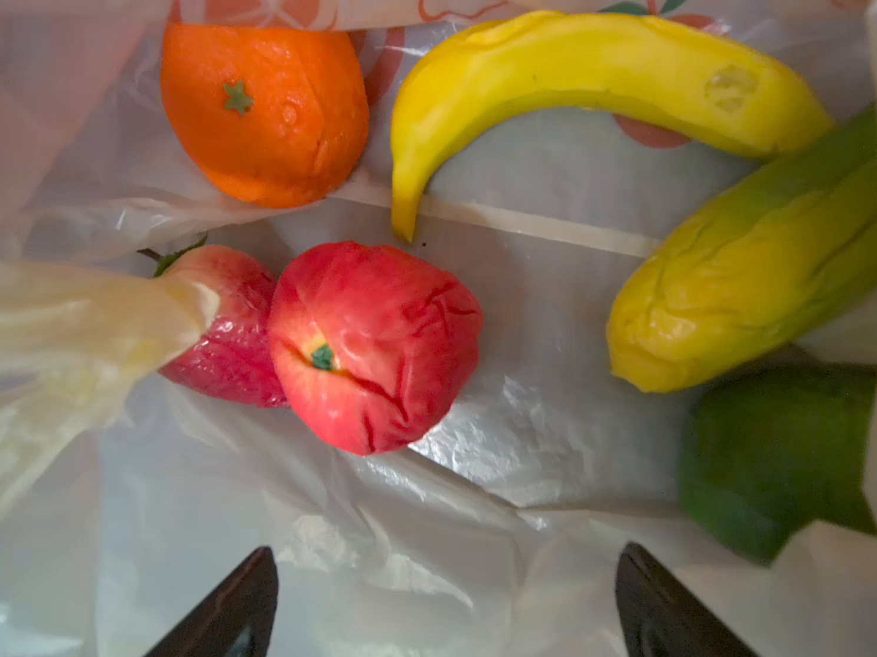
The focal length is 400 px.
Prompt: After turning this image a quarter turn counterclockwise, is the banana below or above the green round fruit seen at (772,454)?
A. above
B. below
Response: B. below

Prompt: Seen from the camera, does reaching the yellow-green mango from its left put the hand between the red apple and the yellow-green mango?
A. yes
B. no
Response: A. yes

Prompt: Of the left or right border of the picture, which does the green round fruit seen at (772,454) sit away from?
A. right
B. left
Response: B. left

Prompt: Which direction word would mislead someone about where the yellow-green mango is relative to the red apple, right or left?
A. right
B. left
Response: B. left

